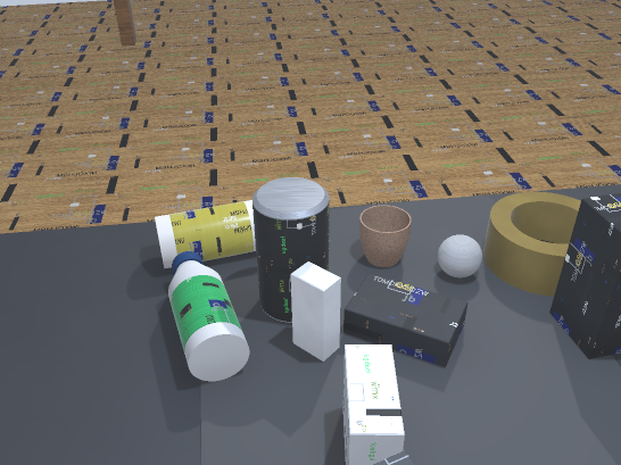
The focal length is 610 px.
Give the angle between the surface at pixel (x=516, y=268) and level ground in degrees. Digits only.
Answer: 90
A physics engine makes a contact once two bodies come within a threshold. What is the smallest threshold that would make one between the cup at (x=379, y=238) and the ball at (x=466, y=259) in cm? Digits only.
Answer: 3
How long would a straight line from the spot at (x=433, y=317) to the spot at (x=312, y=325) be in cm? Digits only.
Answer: 11
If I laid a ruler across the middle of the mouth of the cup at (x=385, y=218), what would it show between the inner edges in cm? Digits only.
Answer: 5
